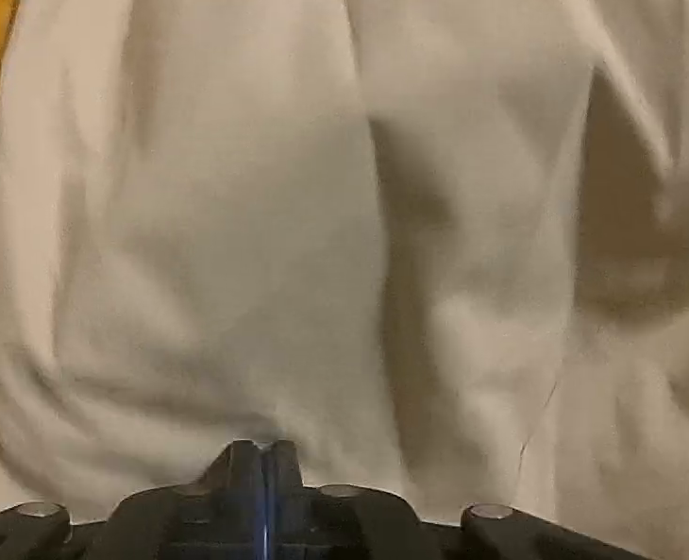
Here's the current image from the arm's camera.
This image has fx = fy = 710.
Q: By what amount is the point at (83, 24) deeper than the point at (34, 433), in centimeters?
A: 3.6
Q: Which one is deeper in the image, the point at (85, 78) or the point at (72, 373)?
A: point at (85, 78)
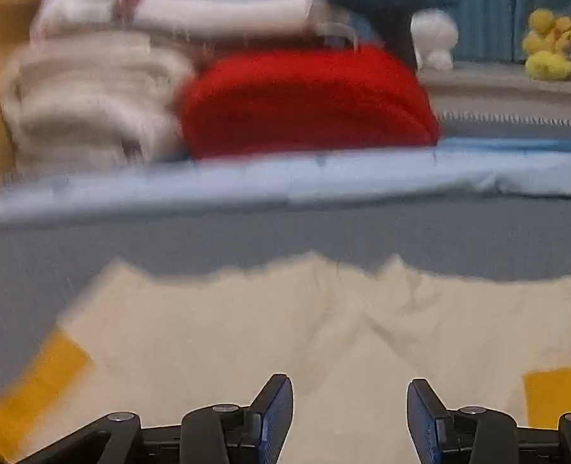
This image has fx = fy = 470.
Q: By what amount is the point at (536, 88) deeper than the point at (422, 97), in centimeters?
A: 30.7
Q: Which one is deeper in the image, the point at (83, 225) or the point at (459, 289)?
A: point at (83, 225)
